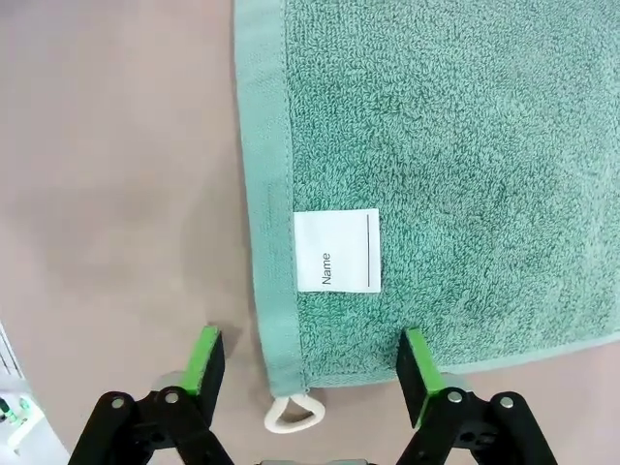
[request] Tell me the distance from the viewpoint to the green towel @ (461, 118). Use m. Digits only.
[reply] 0.117
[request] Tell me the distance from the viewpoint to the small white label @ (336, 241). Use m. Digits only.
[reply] 0.131
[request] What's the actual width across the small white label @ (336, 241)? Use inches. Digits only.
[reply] 1.2
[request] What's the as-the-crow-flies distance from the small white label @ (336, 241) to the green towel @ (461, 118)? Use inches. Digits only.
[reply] 2.6
